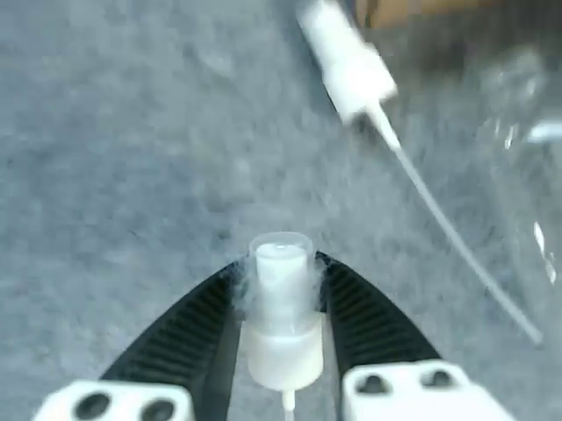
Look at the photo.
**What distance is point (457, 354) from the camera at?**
Approximately 0.173 metres.

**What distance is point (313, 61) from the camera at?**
Approximately 0.158 metres.

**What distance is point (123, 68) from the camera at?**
Approximately 0.165 metres.

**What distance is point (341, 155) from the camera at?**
Approximately 0.163 metres.

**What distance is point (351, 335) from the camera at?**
Approximately 0.096 metres.

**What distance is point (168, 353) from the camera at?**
Approximately 0.090 metres.

